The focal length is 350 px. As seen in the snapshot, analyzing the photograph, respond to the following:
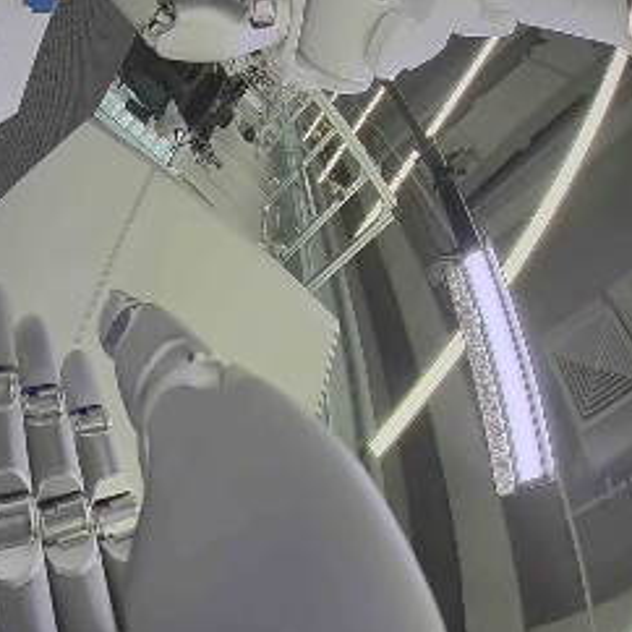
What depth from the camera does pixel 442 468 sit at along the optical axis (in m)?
2.405

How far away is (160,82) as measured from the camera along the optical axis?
151.8 cm

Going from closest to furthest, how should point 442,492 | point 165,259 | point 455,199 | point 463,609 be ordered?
point 455,199 < point 165,259 < point 463,609 < point 442,492

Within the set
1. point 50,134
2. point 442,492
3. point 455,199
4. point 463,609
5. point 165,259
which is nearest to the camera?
point 50,134

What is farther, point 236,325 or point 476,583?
point 476,583

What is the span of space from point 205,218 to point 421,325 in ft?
6.717

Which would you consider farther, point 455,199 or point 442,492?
point 442,492

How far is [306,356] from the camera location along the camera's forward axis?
4.717 ft

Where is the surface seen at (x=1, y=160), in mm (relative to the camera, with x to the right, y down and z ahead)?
(-326, -170, 288)

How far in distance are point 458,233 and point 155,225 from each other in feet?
2.904

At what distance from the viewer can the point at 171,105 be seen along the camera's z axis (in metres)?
1.684

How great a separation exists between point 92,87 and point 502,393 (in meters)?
0.826

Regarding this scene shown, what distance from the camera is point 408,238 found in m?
3.293

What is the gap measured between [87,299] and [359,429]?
2166 millimetres

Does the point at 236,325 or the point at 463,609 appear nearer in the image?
the point at 236,325

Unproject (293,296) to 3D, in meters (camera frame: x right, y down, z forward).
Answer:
(-0.084, -0.060, 1.409)

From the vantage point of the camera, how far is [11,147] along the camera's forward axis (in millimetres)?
300

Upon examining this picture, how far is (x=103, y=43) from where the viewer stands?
0.409m

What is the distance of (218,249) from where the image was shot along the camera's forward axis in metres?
1.229

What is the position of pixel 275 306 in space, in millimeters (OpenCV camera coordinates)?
(-150, -28, 1355)

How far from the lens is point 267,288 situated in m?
1.340

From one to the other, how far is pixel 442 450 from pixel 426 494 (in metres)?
0.290

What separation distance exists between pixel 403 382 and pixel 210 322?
1.906 meters
